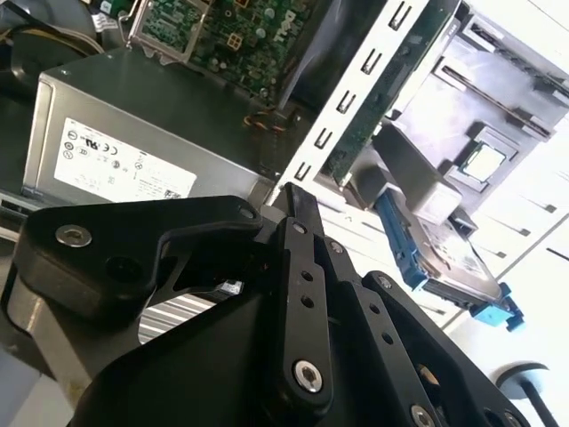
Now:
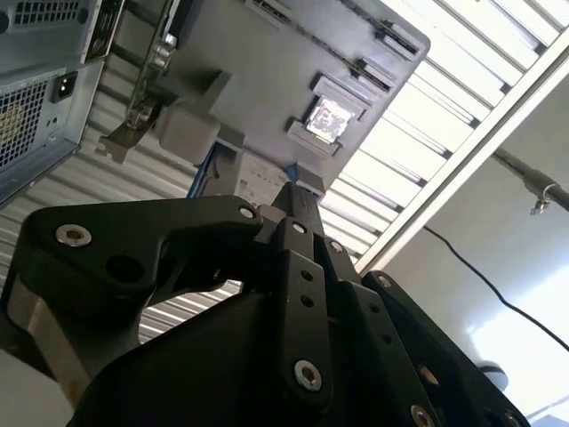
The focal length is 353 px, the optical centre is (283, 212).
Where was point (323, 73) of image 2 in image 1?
[486, 123]
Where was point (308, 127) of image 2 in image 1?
[464, 169]
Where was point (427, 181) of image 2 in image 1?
[556, 208]
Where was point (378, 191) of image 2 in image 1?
[509, 219]
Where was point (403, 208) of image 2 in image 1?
[529, 232]
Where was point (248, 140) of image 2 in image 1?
hidden
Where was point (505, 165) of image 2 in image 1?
out of view
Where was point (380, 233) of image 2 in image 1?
[505, 255]
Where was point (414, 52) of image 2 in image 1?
out of view
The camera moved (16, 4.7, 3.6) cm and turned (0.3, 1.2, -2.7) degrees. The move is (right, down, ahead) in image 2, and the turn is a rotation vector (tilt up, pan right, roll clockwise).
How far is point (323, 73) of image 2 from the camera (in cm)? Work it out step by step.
Same point in image 1: (486, 123)
Lens distortion: small
Corrected for the turn = (486, 123) rotated by (-0.3, -1.2, 2.7) degrees = (480, 135)
Disparity in x = 480 - 323 = 157 px
Pixels from centre = 480 - 283 = 197 px
Depth = (focal length * move right - pixels from centre * move ahead) / disparity = (353 * 16 - 197 * 3.6) / 157 = (5648 - 709.2) / 157 = 4938.8 / 157 = 31.5 cm
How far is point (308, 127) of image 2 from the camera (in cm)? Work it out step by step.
Same point in image 1: (464, 169)
Lens distortion: small
Corrected for the turn = (464, 169) rotated by (-0.3, -1.2, 2.7) degrees = (456, 180)
Disparity in x = 456 - 308 = 148 px
Pixels from centre = 456 - 283 = 173 px
Depth = (focal length * move right - pixels from centre * move ahead) / disparity = (353 * 16 - 173 * 3.6) / 148 = (5648 - 622.8) / 148 = 5025.2 / 148 = 34.0 cm
